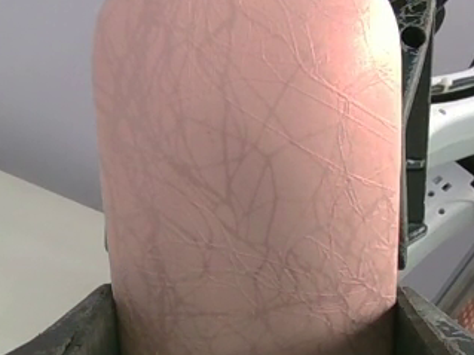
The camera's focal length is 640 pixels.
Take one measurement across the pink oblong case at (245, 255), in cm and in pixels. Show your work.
Real span ≈ 5.8 cm
Edge pixels: (110, 255), (395, 255)
Span in pixels = 395 − 110 = 285 px
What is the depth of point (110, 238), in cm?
13.2
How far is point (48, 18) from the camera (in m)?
0.748
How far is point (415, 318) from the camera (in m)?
0.120
